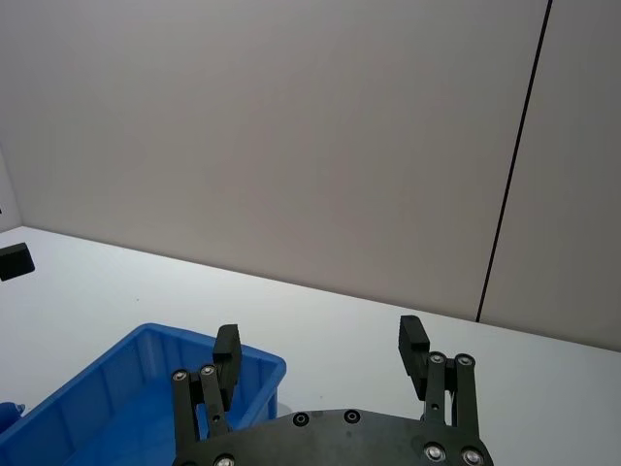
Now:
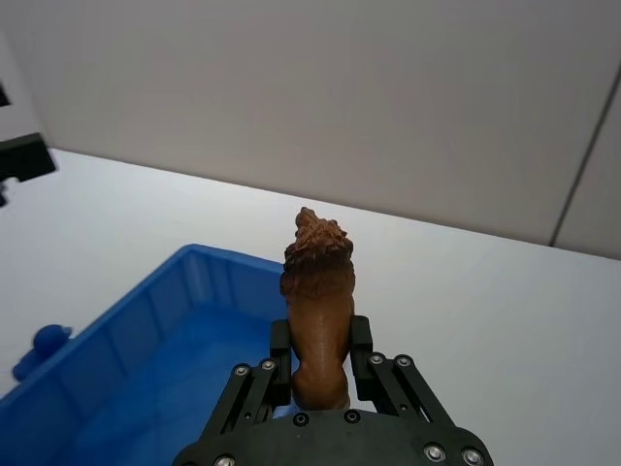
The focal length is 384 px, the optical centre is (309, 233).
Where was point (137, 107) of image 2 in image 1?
[110, 192]
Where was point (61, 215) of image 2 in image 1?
[25, 292]
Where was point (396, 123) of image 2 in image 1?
[338, 214]
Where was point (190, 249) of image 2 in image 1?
[146, 328]
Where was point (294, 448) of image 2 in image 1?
on the gripper
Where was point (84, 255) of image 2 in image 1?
[44, 333]
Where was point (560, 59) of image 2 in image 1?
[462, 169]
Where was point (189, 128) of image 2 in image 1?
[157, 212]
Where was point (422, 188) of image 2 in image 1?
[364, 270]
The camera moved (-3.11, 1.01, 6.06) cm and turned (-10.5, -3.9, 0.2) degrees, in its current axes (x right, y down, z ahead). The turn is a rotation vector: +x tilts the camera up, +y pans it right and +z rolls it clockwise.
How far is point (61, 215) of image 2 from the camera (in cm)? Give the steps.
In image 1: (25, 292)
Lens distortion: small
Without the rotation = (25, 292) rotated by (10.5, 3.9, -0.2) degrees = (66, 221)
Parallax in y = 221 - 215 = 6 px, too small to triangulate
Depth by eye: about 57.2 cm
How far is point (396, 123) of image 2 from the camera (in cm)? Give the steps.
In image 1: (338, 214)
Lens distortion: small
Without the rotation = (338, 214) rotated by (10.5, 3.9, -0.2) degrees = (365, 141)
Parallax in x = 365 - 396 = -31 px
Pixels from centre = 365 - 309 = 56 px
Depth = (focal length * move right - pixels from centre * move ahead) / parallax = (384 * (-3.11) - 56 * 6.06) / (-31) = (-1194.24 - 339.36) / (-31) = -1533.6 / (-31) = 49.5 cm
